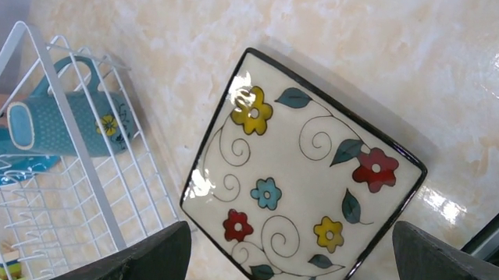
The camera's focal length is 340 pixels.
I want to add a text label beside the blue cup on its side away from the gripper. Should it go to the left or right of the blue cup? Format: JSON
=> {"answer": "left"}
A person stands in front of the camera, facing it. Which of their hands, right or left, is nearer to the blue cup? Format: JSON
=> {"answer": "right"}
